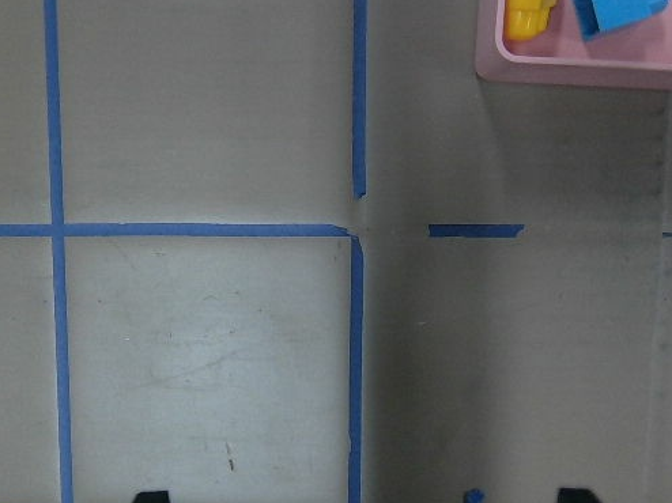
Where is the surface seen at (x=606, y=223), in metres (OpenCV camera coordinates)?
(0.212, -0.022, 0.501)

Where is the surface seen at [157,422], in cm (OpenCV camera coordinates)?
(-14.9, 14.2, 51.8)

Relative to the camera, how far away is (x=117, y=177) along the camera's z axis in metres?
0.501

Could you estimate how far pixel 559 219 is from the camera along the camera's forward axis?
0.501 meters

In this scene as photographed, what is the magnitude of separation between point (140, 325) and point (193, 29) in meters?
0.240

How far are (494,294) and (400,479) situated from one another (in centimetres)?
17.2

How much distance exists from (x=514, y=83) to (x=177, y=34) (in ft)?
0.866

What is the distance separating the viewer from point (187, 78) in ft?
1.619

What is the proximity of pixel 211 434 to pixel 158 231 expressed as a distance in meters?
0.173

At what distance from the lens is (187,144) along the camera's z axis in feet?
1.634

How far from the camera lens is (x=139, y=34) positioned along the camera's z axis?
19.32 inches

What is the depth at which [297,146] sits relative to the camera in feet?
1.633

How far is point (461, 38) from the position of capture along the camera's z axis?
490 millimetres

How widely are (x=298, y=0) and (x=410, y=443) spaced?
0.365 metres

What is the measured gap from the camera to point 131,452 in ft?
1.706

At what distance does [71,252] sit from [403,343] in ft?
0.917

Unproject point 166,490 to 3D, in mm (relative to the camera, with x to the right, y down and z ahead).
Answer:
(-143, 202, 523)

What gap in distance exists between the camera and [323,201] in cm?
50.1
